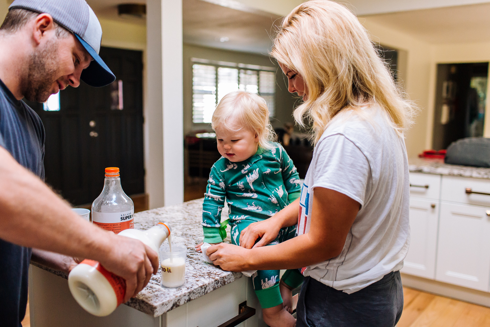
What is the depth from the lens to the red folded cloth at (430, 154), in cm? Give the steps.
Opposite edges: (419, 154), (445, 154)
Actual size parallel to the image plane ≈ 26.2 cm
Apparent size = 445 − 419 = 26 px
Focal length ≈ 360 px
Depth = focal length × actual size / apparent size = 360 × 26.2 / 26 = 362.8 cm
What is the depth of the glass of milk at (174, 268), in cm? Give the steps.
Opposite edges: (172, 245), (172, 287)
Actual size parallel to the image plane ≈ 9.8 cm
Apparent size = 287 − 245 = 42 px
Depth = focal length × actual size / apparent size = 360 × 9.8 / 42 = 84.0 cm
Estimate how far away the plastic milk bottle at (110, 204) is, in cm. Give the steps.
Opposite edges: (115, 167), (114, 232)
Actual size parallel to the image plane ≈ 18.1 cm
Apparent size = √((115 − 114)² + (232 − 167)²) = 65 px
Depth = focal length × actual size / apparent size = 360 × 18.1 / 65 = 100.2 cm
